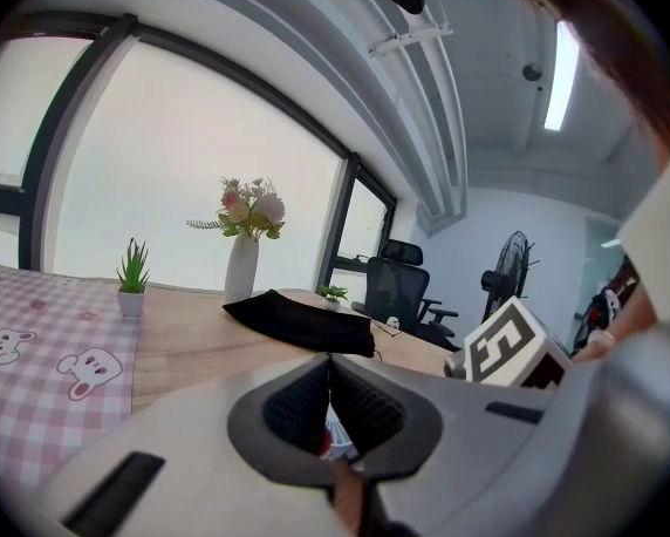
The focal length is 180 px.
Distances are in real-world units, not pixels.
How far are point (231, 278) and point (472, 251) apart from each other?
9.709 ft

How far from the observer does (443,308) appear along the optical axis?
94.83 inches

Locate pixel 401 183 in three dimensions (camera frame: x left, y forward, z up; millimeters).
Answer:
(-660, 1601, 842)

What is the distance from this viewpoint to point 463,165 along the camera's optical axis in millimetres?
1286

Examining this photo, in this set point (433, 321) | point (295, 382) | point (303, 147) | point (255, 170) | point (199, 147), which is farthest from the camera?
point (433, 321)

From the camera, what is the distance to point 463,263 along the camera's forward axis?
7.606ft

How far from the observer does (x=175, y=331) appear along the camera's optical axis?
236mm

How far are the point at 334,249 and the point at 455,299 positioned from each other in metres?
2.114

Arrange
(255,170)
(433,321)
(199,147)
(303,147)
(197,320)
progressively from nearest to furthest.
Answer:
(197,320) < (199,147) < (255,170) < (303,147) < (433,321)

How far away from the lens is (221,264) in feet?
2.776

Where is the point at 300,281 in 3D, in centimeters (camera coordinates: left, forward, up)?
(25.8, 129.9, -10.1)

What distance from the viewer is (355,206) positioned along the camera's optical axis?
1561 mm

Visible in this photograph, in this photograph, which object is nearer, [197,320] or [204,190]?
[197,320]

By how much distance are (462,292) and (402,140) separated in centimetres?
218.7

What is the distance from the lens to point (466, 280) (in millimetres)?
2259

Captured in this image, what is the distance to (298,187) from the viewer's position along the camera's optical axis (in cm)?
109.7

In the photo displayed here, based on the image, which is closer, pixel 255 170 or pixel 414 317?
pixel 255 170

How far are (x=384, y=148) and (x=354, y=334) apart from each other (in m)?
1.317

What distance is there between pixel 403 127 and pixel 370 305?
1.429 m

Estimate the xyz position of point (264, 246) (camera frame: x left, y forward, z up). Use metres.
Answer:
(0.428, 1.018, 0.132)

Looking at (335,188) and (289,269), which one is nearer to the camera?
(289,269)

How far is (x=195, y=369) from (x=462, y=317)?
9.683ft

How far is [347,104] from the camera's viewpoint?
790mm
